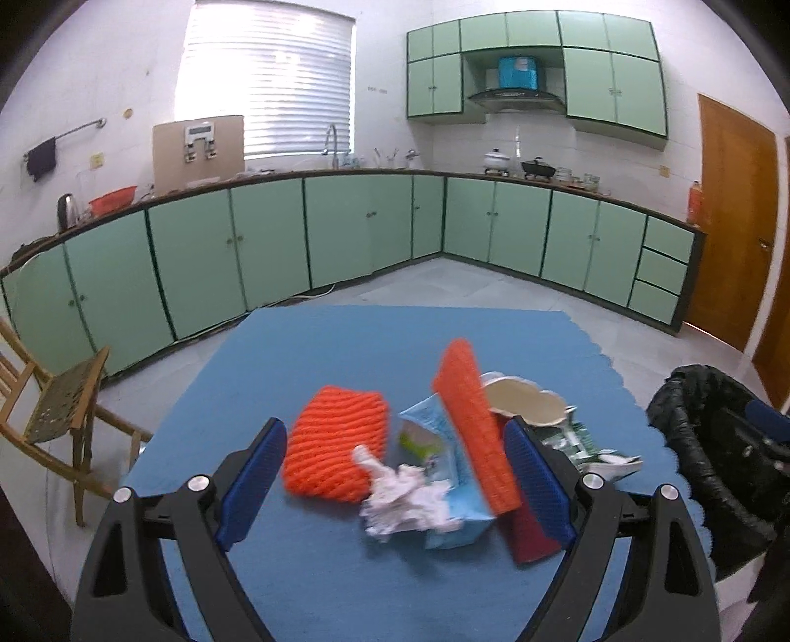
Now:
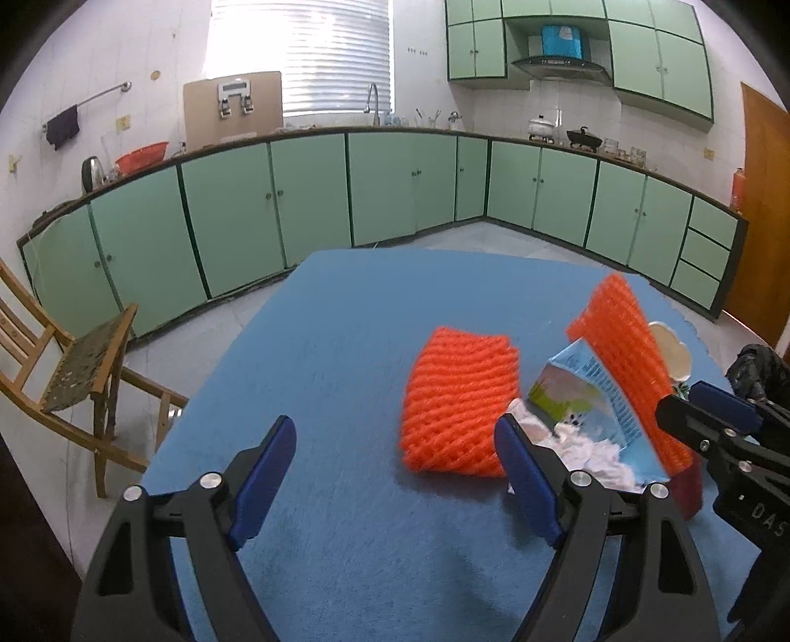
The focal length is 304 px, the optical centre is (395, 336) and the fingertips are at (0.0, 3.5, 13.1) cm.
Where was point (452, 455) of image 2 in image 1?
[314, 484]
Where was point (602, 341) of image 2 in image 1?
[449, 396]
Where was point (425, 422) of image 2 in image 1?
[298, 460]
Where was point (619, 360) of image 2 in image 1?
[460, 414]
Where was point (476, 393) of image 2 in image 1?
[341, 439]
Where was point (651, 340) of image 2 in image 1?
[481, 398]
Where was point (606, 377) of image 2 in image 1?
[451, 427]
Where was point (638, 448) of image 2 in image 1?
[469, 488]
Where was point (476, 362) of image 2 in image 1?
[347, 414]
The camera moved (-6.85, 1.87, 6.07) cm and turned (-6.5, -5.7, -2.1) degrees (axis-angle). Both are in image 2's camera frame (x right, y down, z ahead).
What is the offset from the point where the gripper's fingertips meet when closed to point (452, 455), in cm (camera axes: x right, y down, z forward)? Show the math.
In image 1: (314, 484)
Lens distortion: too large to triangulate
Depth ≈ 14.3 cm
Right of the camera ≈ 2.9 cm
Down from the camera ≈ 6.0 cm
Offset = (right, down, depth) − fingertips = (2.9, 6.0, 14.3) − (0.0, 3.5, 13.1) = (2.9, 2.5, 1.2) cm
Between the fingers? no
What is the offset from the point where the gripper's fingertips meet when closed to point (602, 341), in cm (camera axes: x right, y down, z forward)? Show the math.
In image 1: (449, 396)
Lens distortion: too large to triangulate
Depth ≈ 15.5 cm
Right of the camera ≈ 12.7 cm
Down from the camera ≈ 0.3 cm
Offset = (right, down, depth) − fingertips = (12.7, 0.3, 15.5) − (0.0, 3.5, 13.1) = (12.7, -3.2, 2.4) cm
Between the fingers? no
